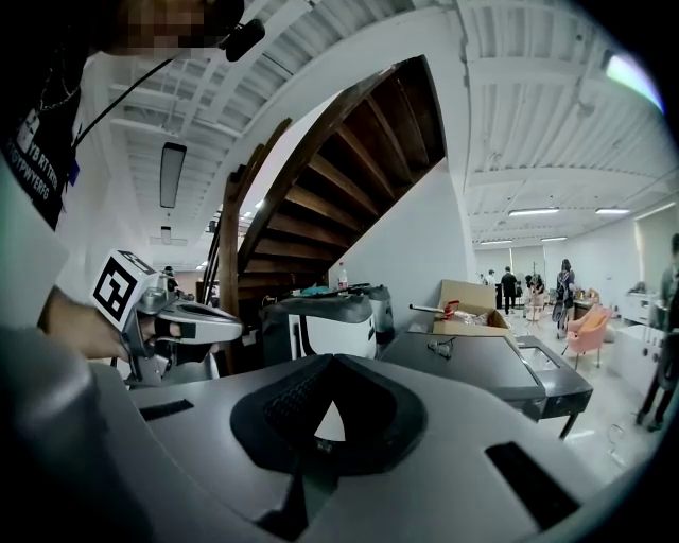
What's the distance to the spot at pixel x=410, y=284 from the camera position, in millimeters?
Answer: 1697 mm
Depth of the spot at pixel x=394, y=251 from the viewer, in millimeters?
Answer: 1774 mm
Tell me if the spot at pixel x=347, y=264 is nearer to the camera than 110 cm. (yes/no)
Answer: No
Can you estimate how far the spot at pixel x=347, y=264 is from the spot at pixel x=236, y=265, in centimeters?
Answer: 131 cm
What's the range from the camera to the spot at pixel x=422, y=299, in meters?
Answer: 1.63 m
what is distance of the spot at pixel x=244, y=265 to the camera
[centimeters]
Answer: 132 cm
